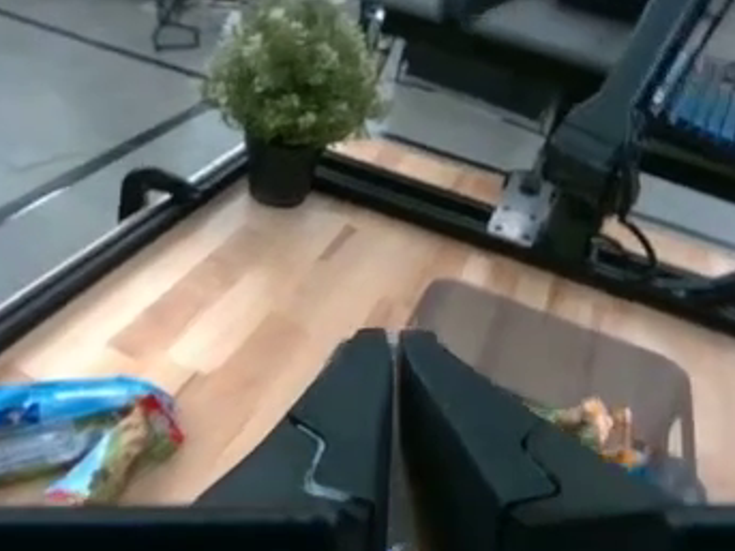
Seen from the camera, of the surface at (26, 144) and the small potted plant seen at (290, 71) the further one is the surface at (26, 144).
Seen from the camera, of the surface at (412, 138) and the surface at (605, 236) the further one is the surface at (412, 138).
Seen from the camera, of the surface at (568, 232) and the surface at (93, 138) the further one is the surface at (93, 138).
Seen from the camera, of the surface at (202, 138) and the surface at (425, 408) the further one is the surface at (202, 138).
